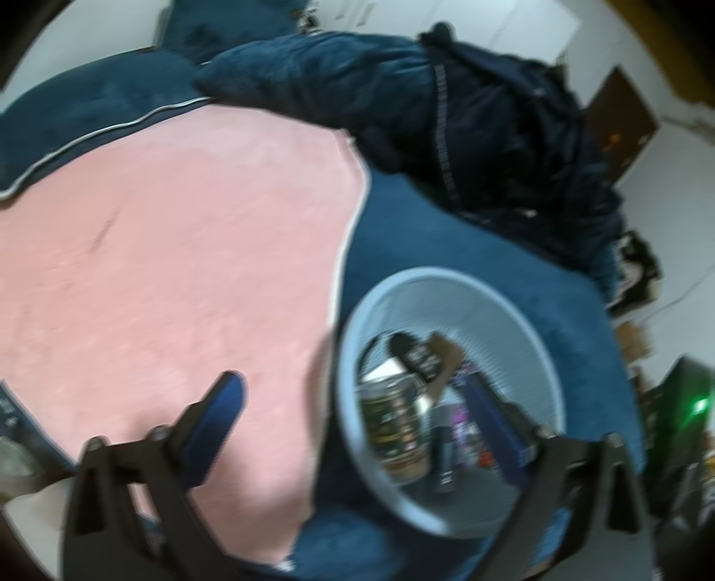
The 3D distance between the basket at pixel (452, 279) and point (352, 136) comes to 0.489 m.
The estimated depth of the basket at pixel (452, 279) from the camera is 0.279 m.
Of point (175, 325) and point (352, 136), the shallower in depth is point (175, 325).
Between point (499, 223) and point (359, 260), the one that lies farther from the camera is point (499, 223).
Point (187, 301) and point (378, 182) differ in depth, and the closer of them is point (187, 301).
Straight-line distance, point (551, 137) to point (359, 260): 0.573 m.
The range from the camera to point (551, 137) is 0.446 m.
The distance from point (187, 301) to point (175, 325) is 0.027 m.
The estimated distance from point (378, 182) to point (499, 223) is 0.316 m.
